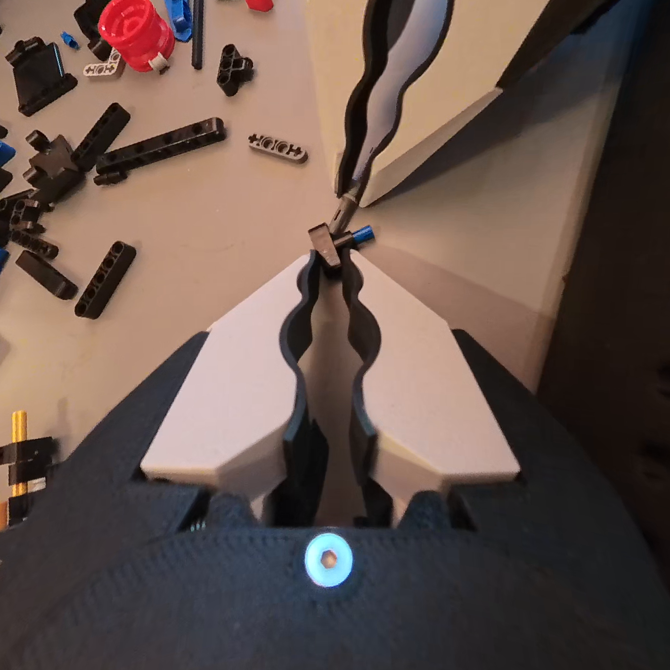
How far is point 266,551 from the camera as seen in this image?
53mm

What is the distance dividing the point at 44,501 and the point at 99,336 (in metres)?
0.135

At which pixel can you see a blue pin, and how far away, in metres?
(362,234), 0.146 metres

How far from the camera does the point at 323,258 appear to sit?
149 millimetres

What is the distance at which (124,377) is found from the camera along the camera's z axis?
171 millimetres

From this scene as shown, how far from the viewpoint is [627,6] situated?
0.135 m

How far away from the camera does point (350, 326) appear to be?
0.108 m

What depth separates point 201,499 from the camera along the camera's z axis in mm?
63

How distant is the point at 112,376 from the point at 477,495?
16.5cm

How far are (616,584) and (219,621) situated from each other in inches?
2.01

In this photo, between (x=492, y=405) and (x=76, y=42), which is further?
(x=76, y=42)

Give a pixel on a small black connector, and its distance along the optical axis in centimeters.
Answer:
[326,244], 14.8 centimeters

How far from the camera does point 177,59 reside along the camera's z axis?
0.620 feet

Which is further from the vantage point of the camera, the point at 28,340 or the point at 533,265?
the point at 28,340

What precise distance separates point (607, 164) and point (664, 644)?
0.131 metres

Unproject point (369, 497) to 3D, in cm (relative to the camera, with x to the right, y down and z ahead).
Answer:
(1.2, 5.5, 13.9)

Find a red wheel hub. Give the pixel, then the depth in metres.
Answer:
[135,30], 0.173 metres

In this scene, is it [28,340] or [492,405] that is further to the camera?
[28,340]

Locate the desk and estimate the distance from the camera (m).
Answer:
(222,235), 0.168 m

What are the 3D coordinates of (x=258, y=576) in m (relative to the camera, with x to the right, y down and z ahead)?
(-0.010, 0.030, 0.051)

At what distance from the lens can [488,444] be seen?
0.231 feet
